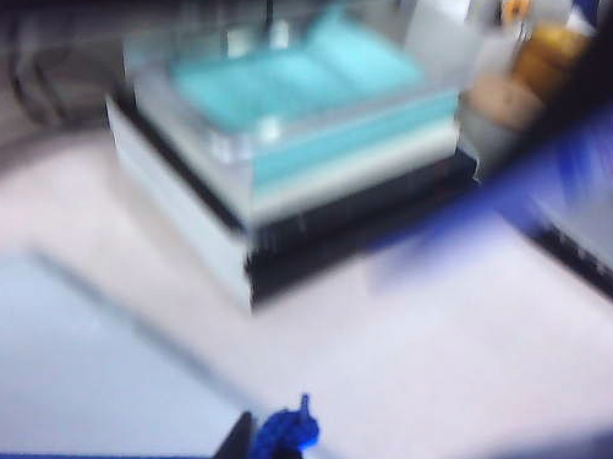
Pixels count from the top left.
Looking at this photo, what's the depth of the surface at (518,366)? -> ~41.9 cm
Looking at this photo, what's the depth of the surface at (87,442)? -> ~32.1 cm
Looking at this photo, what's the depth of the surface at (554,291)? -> ~49.0 cm
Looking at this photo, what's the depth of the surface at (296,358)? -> ~38.7 cm
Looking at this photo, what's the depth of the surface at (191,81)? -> ~43.5 cm
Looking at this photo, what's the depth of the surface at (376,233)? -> ~47.4 cm
